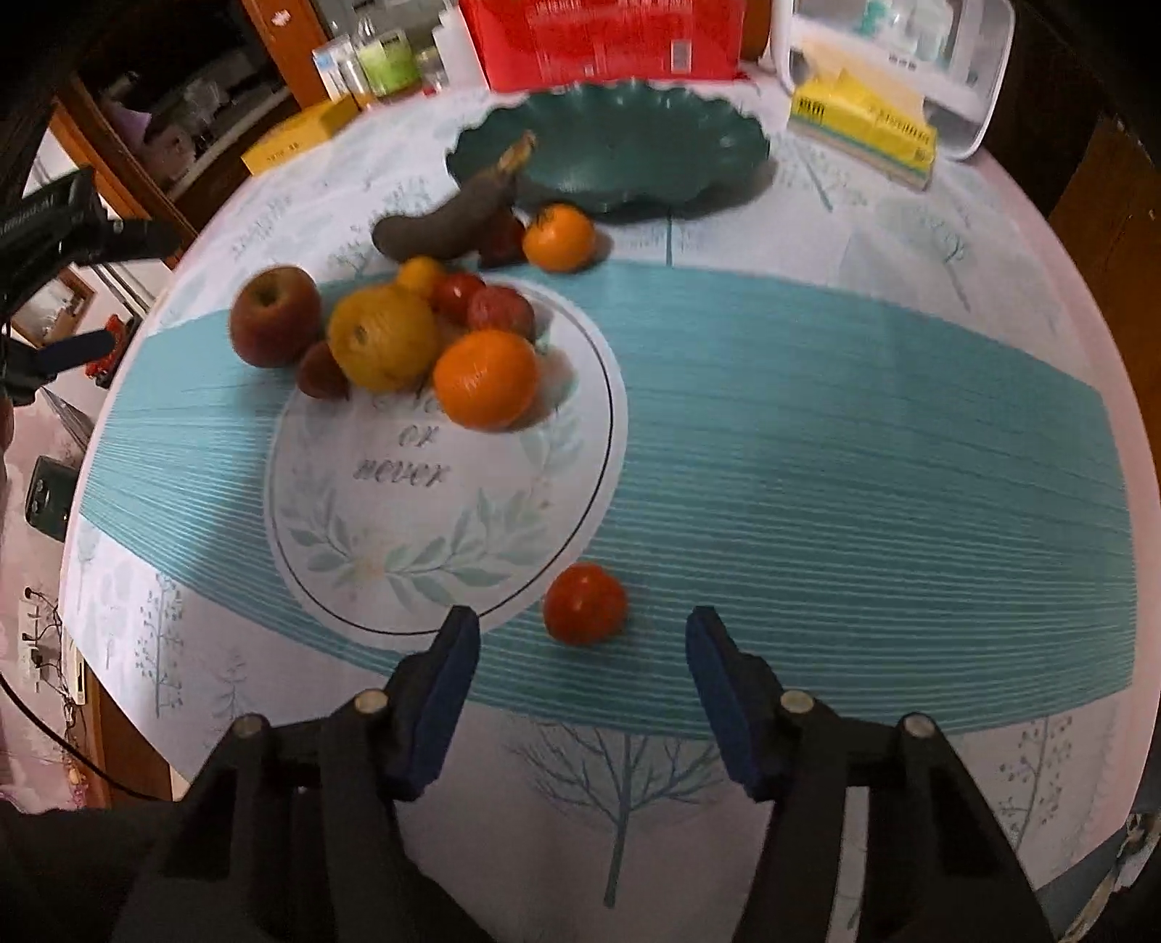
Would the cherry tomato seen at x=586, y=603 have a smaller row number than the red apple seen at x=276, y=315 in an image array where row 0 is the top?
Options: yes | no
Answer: no
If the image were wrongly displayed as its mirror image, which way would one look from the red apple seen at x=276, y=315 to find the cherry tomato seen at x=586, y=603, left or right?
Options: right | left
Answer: left
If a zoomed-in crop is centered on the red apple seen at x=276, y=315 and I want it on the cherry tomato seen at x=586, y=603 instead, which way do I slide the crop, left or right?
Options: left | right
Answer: right
